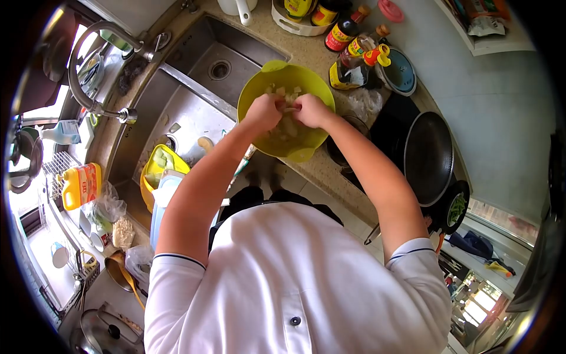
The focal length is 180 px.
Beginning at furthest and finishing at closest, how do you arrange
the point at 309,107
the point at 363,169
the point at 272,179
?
the point at 272,179 → the point at 309,107 → the point at 363,169

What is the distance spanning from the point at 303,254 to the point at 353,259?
0.077 m

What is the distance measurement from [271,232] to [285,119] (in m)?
0.314

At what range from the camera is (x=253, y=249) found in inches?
10.85

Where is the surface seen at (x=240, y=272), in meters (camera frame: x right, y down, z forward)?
(-0.066, 0.140, 0.225)

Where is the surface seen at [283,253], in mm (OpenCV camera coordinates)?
(-5, 122, 262)

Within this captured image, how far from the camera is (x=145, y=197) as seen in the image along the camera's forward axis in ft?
1.983

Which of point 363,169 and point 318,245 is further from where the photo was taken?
point 363,169

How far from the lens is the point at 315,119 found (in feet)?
1.252

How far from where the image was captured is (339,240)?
29.1 centimetres

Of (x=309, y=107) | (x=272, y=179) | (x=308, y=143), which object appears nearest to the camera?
(x=309, y=107)

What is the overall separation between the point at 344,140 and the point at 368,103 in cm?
26.4

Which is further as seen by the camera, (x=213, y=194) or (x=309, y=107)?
(x=309, y=107)

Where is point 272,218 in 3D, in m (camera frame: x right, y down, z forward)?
(-0.028, 0.086, 0.350)

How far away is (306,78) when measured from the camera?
42.0 cm

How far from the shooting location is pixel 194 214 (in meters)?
0.249

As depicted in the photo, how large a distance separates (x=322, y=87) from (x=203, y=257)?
449mm

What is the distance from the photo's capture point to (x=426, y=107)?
55.5 centimetres

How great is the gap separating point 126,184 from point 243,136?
30.83 inches

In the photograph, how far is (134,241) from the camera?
50.7cm

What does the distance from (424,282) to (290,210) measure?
0.285 meters

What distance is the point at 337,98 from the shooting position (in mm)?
525

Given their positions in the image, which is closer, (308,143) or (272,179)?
(308,143)
